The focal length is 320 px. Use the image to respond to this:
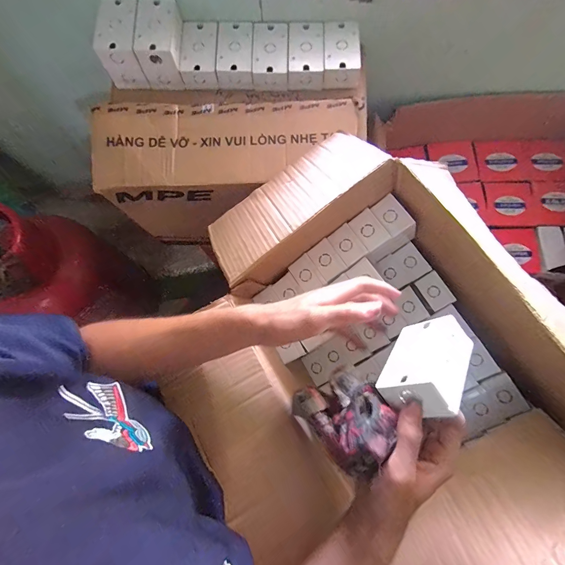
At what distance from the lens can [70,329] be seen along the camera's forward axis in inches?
14.62

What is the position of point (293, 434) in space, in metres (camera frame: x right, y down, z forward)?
(0.015, 0.197, 0.419)

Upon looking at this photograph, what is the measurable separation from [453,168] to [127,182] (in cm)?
79.3

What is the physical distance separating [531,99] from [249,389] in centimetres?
94.0

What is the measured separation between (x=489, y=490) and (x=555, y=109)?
0.888 metres

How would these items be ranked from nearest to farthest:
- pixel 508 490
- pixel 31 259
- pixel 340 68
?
pixel 508 490
pixel 340 68
pixel 31 259

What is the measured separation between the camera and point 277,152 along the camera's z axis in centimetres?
56.2

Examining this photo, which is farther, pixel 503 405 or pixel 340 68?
pixel 340 68

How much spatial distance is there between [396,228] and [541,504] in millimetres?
381

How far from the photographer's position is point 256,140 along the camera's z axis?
0.565 m

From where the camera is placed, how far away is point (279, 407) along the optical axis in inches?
16.86

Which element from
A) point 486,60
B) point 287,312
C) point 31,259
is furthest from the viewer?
point 31,259

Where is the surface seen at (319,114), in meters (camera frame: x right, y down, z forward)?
(0.063, -0.292, 0.562)

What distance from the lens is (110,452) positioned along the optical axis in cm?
25.3

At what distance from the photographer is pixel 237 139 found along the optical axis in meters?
0.565

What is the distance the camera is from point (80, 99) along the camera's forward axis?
2.595 ft

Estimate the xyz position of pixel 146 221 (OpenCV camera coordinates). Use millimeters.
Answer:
(-328, -148, 785)

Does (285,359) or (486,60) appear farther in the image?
(486,60)

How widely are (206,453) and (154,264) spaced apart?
33.48 inches

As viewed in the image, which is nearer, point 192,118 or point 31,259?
point 192,118

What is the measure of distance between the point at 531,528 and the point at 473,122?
0.847m

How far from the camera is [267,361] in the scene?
18.20 inches

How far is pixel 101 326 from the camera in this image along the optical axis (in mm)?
392
